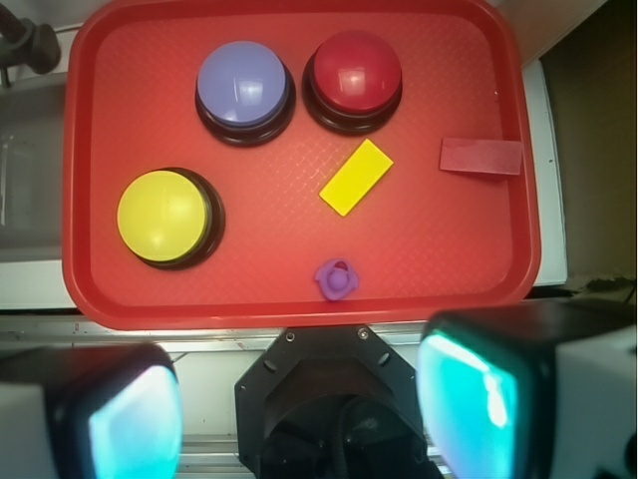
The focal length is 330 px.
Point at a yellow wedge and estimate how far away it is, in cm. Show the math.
Position in the image: (356, 177)
Edges: (330, 206), (380, 151)
Span in the image = √((380 - 330)² + (206 - 151)²) = 74 px
Actual span ≈ 6.2 cm
Distance = focal length · actual span / span in the image = 330 · 6.2 / 74 = 27.6 cm
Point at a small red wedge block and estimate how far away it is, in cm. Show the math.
Position in the image: (480, 156)
Edges: (441, 154), (522, 158)
Span in the image = √((522 - 441)² + (158 - 154)²) = 81 px
Actual span ≈ 6.8 cm
Distance = focal length · actual span / span in the image = 330 · 6.8 / 81 = 27.7 cm
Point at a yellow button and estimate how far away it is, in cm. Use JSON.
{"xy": [163, 217], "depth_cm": 24.9}
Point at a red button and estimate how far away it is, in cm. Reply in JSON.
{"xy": [356, 71], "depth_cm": 25.8}
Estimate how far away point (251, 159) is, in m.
0.29
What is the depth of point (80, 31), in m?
0.28
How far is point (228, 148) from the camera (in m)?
0.29
